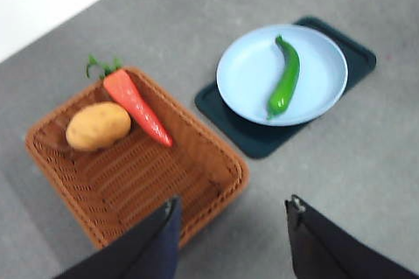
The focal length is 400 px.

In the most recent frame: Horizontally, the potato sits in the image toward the left.
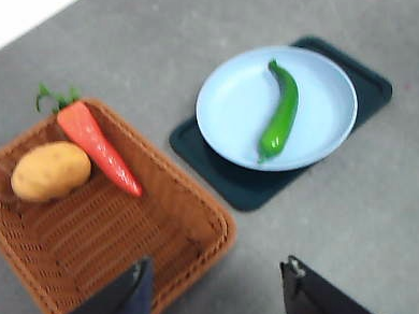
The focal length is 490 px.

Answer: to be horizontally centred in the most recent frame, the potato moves right.
